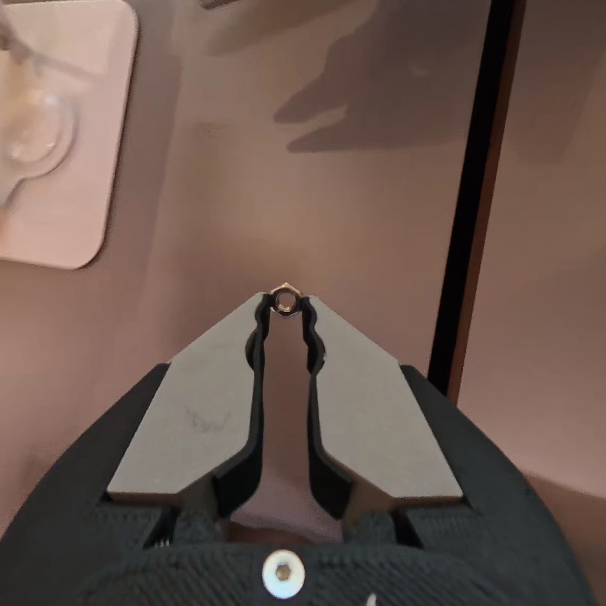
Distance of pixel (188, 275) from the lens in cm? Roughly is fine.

27 cm or so.

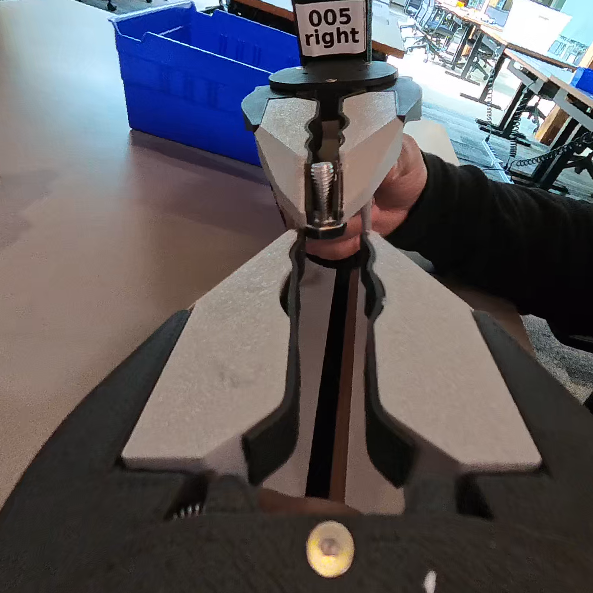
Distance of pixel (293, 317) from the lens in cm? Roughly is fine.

11 cm or so.

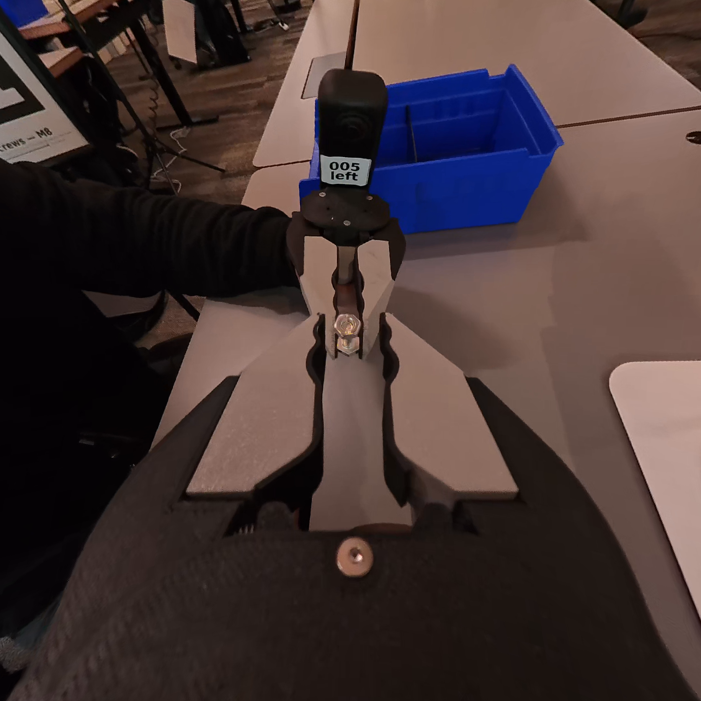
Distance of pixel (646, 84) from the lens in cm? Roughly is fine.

51 cm or so.

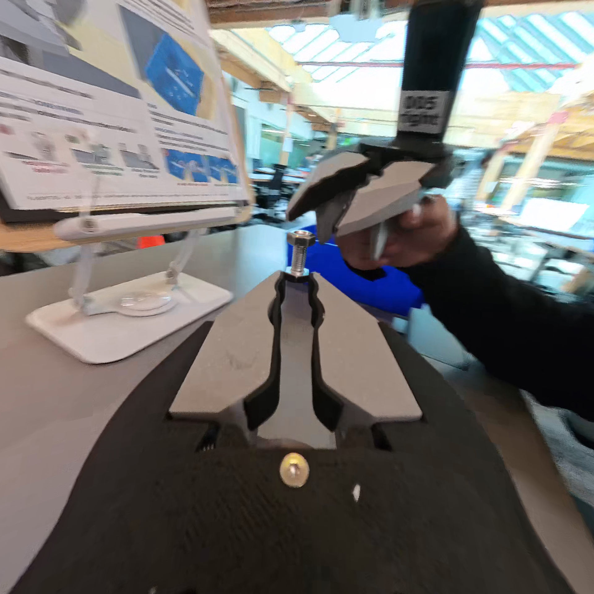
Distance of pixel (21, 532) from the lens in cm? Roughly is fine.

15 cm or so.

